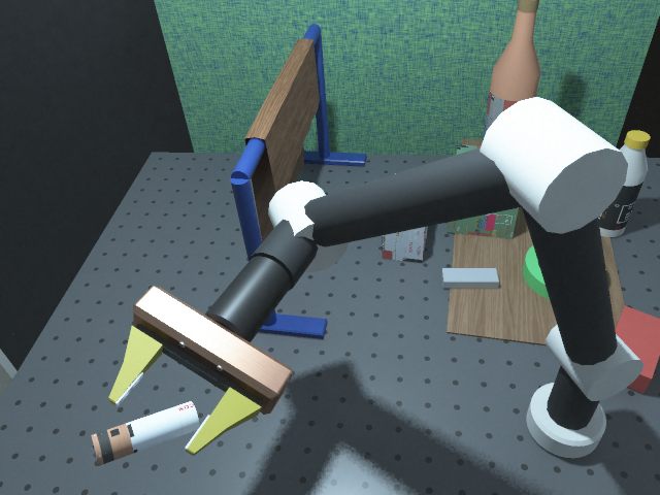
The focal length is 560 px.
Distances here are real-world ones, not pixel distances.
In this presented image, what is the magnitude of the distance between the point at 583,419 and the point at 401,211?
1.143 ft

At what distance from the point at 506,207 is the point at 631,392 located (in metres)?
0.44

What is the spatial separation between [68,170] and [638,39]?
7.341 ft

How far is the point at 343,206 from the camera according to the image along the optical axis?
0.48m

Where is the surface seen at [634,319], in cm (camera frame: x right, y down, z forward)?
(39.5, 9.3, 72.7)

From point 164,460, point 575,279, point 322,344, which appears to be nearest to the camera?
point 575,279

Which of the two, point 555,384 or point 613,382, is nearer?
point 613,382

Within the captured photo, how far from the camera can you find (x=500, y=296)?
2.656 ft

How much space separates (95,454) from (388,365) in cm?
43.4

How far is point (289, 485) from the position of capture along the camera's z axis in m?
0.63

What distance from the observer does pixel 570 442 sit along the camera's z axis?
610mm

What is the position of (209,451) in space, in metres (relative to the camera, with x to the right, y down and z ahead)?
(-0.142, 0.241, 0.664)

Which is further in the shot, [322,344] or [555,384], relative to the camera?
[322,344]

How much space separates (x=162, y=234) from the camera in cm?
96.2

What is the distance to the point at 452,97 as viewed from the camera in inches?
49.06

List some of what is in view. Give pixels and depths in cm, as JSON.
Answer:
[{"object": "battery", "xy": [143, 433], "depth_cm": 38.5}, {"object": "block", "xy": [470, 277], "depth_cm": 81.9}]

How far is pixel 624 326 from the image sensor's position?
0.72m

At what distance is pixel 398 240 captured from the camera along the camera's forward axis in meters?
0.85
